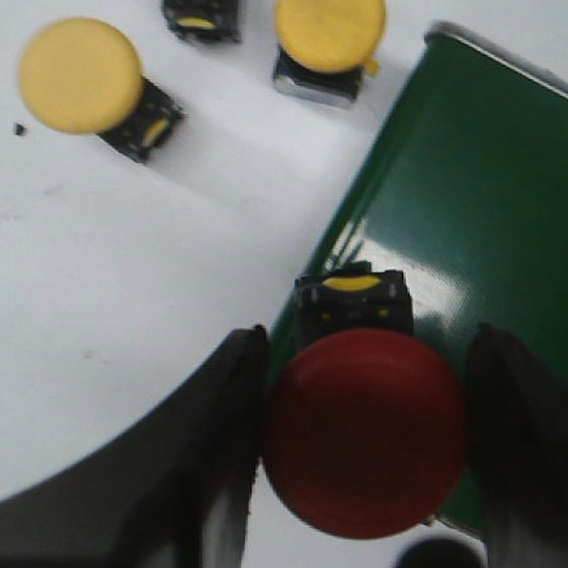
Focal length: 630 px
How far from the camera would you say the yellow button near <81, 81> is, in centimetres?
20.5 centimetres

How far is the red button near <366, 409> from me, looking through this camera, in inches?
4.5 inches

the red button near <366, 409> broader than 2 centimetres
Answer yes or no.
yes

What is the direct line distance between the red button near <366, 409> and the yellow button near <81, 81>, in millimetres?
152 millimetres

